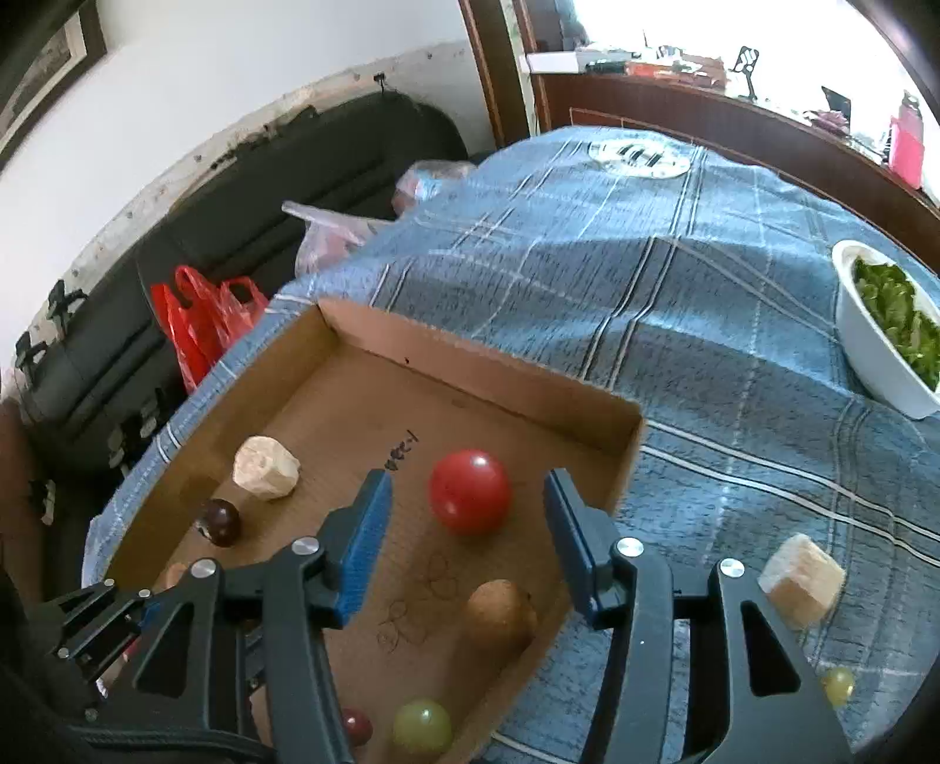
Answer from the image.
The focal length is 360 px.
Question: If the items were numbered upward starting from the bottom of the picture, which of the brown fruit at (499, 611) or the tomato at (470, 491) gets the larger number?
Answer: the tomato

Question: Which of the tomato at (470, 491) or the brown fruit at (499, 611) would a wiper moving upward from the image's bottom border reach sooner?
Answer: the brown fruit

